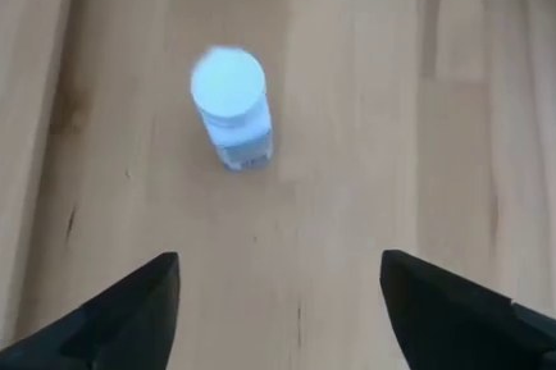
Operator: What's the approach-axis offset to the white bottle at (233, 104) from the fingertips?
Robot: 4.5 inches
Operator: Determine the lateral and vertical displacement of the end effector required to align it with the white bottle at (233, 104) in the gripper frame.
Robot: 0.6 inches to the left; 1.0 inches up
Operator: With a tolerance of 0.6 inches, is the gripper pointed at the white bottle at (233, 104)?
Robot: no
